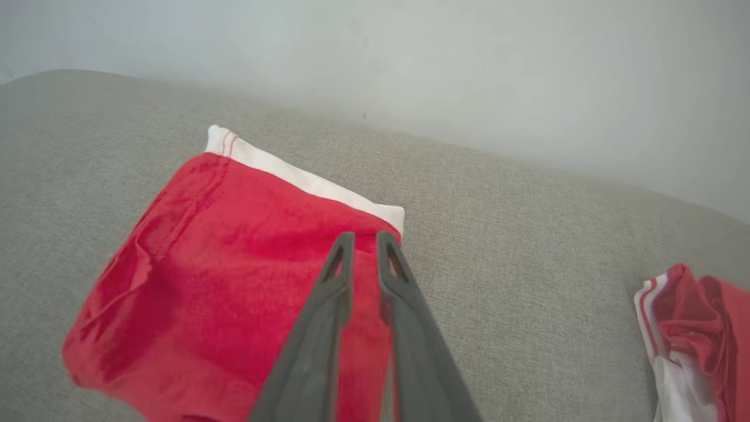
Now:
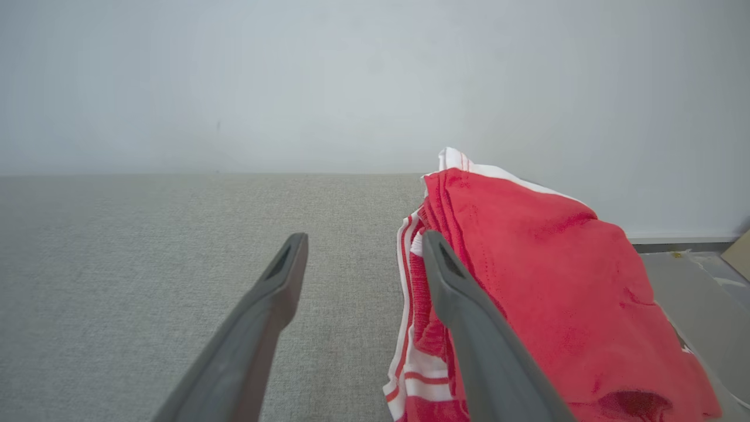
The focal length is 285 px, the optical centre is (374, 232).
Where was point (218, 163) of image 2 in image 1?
[378, 109]
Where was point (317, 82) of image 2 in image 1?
[533, 34]
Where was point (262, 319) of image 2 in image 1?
on the gripper
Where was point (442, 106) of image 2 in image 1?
[682, 95]
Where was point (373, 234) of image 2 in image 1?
[606, 277]
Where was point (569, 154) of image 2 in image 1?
out of view
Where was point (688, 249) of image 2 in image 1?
out of view
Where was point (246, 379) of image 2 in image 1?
on the gripper
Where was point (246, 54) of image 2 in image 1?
out of view
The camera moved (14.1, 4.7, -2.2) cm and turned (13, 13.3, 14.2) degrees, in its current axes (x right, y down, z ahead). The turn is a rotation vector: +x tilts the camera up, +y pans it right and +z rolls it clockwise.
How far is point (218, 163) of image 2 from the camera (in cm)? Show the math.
Match in image 1: (378, 109)
Lens distortion: small
With the camera's turn undone = (378, 109) rotated by (-13, -13.3, -14.2) degrees = (291, 187)
Parallax in x = 291 − 218 = 73 px
Pixels from centre = 291 − 374 = -83 px
Depth = (focal length × move right − pixels from centre × move ahead) ÷ parallax = (285 × 14.1 − (-83) × (-2.2)) ÷ 73 = (4018.5 − 182.6) ÷ 73 = 3835.9 ÷ 73 = 52.5 cm
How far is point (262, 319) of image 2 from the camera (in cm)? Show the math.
Match in image 1: it moves with the camera, so can't triangulate
Depth by eye ≈ 7.2 cm
